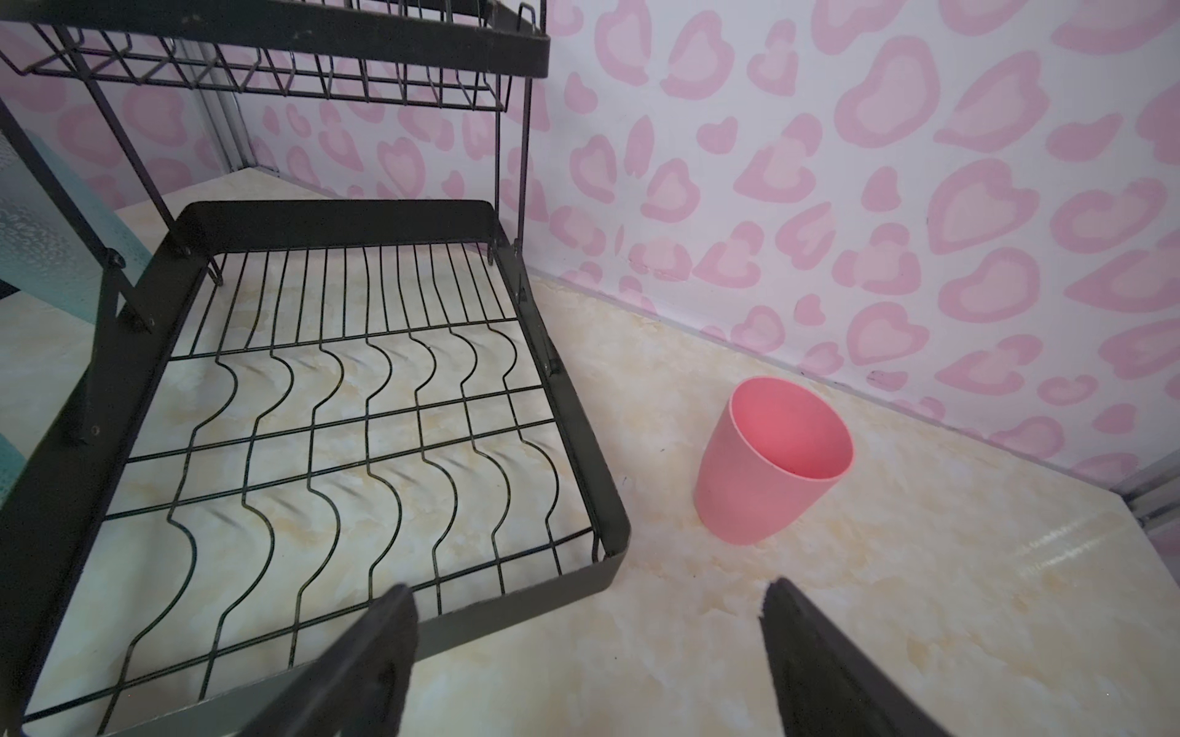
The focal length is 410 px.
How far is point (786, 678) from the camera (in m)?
0.079
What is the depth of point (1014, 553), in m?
0.346
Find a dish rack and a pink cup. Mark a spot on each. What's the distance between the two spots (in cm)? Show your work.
Dish rack: at (313, 410), depth ~ 30.3 cm
Pink cup: at (747, 477), depth ~ 25.4 cm
Gap across the image ~ 30.2 cm
Depth gap = 30.3 - 25.4 = 4.9 cm
Total distance = sqrt(gap across the image**2 + depth gap**2) = sqrt(30.2**2 + 4.9**2) = 30.6 cm
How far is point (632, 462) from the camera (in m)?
0.349
